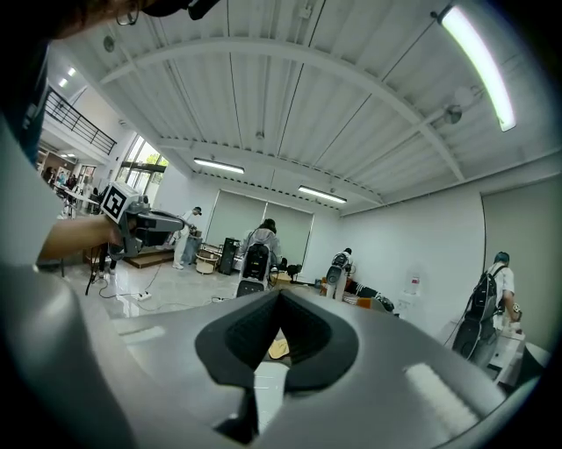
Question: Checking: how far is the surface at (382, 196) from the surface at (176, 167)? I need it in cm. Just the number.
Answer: 606

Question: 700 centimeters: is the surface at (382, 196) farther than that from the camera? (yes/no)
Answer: no

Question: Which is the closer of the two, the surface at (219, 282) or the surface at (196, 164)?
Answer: surface at (219, 282)

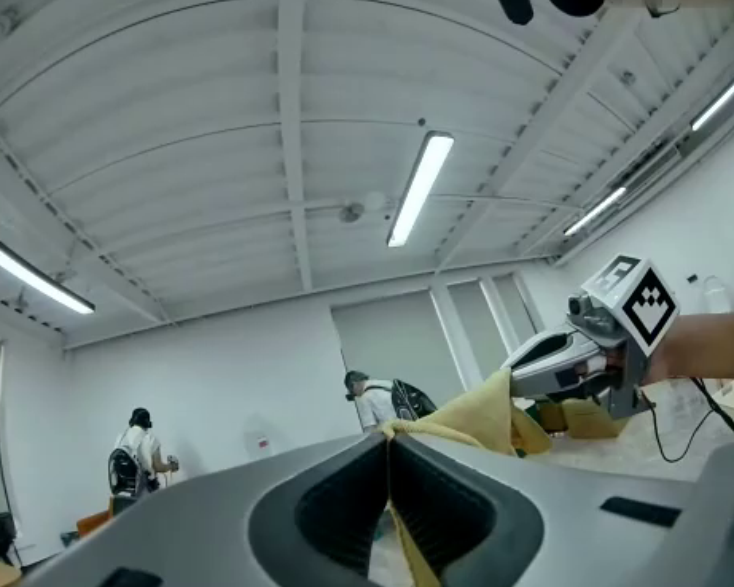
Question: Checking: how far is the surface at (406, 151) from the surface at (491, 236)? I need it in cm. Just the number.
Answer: 242

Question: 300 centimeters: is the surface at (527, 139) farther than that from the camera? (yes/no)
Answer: no

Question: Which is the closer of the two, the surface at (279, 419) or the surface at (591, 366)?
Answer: surface at (591, 366)

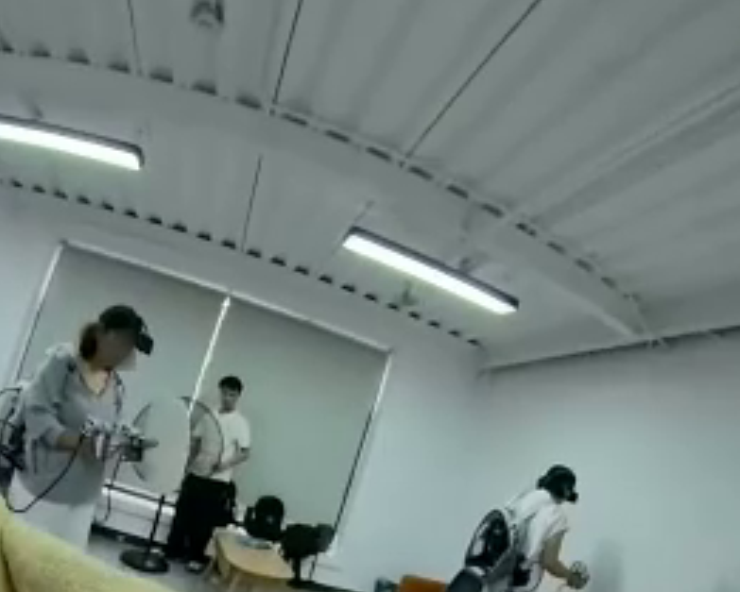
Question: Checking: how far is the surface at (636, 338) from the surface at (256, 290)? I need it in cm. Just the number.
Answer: 332

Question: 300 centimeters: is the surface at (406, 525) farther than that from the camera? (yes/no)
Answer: yes

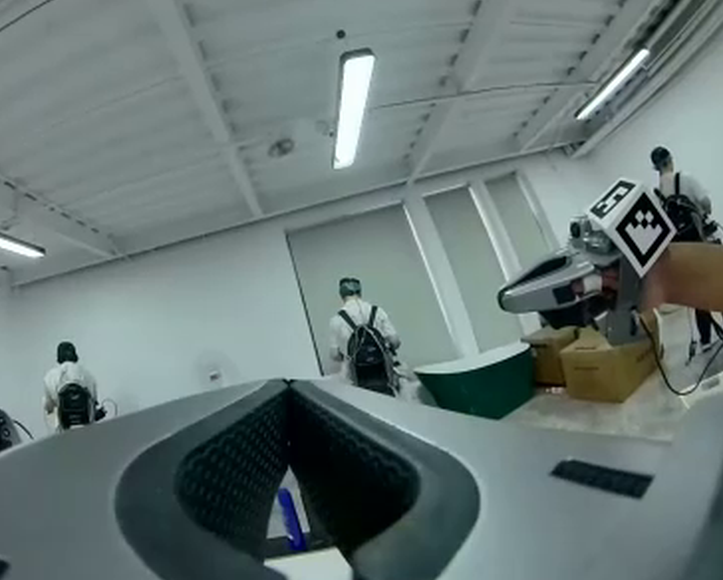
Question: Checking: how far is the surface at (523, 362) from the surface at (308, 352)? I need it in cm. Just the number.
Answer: 233

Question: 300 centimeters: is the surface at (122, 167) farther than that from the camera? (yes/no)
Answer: no

